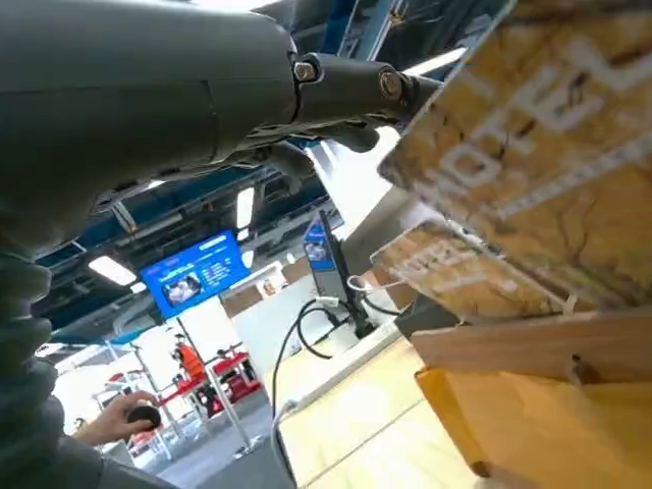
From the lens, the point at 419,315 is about 0.5 m away.
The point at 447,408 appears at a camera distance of 0.2 m.
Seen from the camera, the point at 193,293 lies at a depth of 6.1 m.
